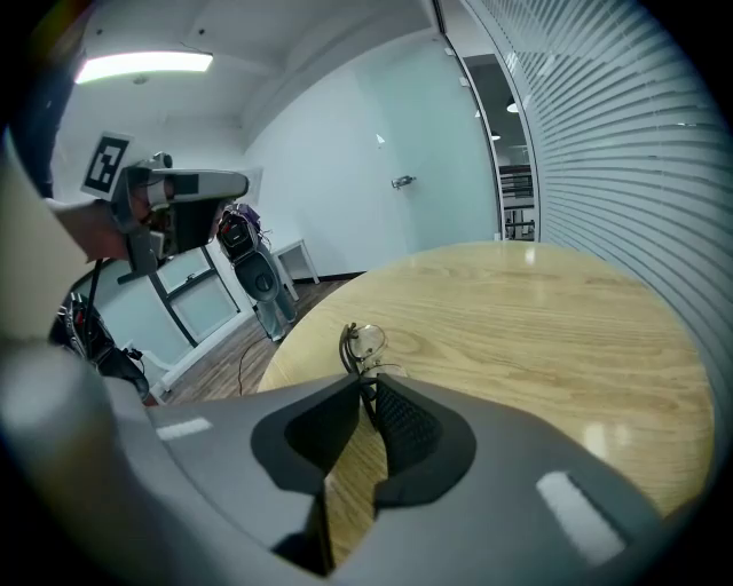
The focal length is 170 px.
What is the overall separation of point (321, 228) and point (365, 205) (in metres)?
0.72

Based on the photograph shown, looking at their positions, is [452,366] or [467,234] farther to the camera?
[467,234]

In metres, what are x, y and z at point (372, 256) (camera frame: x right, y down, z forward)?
(0.070, -0.398, 2.029)

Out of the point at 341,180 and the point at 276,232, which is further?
the point at 276,232

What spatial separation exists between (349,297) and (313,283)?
102.39 inches

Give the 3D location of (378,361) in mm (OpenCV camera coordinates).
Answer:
(12, 72, 169)

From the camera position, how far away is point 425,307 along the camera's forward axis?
0.23 metres

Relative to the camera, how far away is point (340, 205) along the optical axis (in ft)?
6.06

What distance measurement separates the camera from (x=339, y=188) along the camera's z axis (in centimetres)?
173.6

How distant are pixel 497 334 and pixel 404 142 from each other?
5.591 ft

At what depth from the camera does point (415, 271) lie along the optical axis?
0.34 m

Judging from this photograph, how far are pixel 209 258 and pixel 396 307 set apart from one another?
120.96 inches

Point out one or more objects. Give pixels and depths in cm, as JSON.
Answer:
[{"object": "tabletop", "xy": [527, 322], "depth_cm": 14.5}]

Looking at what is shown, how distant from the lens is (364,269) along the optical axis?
218.7 cm

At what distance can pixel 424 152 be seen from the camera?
1192 millimetres

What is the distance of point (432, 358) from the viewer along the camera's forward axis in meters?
0.15

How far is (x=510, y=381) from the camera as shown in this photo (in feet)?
0.34
